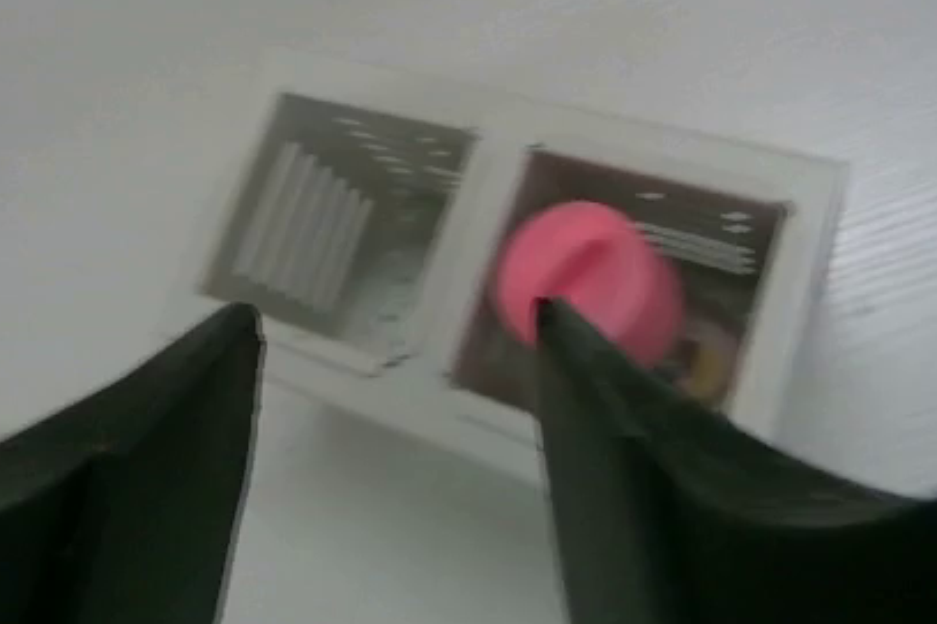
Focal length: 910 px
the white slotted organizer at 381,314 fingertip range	24.8 cm
